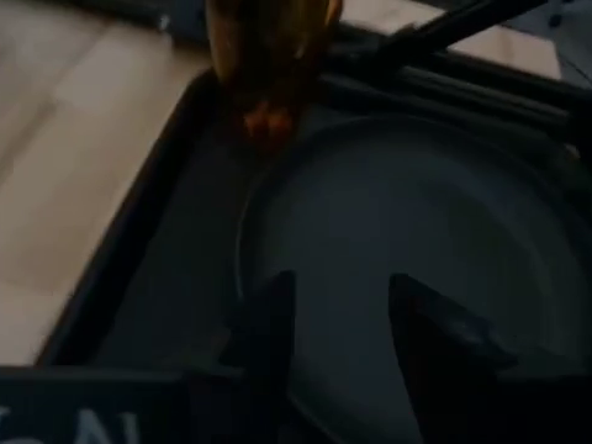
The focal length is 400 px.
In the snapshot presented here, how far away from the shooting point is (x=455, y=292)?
0.275 meters

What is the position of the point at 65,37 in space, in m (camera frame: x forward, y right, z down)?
(0.378, -0.213, -0.171)

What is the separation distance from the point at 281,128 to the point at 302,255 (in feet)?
0.361

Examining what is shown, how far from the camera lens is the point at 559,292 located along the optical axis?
0.287 m

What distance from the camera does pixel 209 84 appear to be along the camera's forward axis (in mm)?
343

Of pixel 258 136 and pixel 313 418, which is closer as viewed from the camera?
pixel 313 418

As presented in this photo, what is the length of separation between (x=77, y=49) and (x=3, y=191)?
0.164 m

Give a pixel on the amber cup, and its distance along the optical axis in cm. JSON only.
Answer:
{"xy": [271, 56], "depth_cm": 26.6}

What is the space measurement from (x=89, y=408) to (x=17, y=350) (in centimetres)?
24.1

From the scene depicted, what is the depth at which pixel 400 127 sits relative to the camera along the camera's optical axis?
1.073 feet

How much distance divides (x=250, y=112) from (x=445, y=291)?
0.649 ft

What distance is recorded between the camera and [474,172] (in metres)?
0.337

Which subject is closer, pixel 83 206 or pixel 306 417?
pixel 306 417

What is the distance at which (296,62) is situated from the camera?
273 mm

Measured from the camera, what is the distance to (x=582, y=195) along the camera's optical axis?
1.073ft

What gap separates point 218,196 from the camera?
0.295 metres

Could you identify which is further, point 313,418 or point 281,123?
point 281,123

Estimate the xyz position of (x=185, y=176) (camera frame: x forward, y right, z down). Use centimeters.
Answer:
(30.1, -8.2, -3.3)
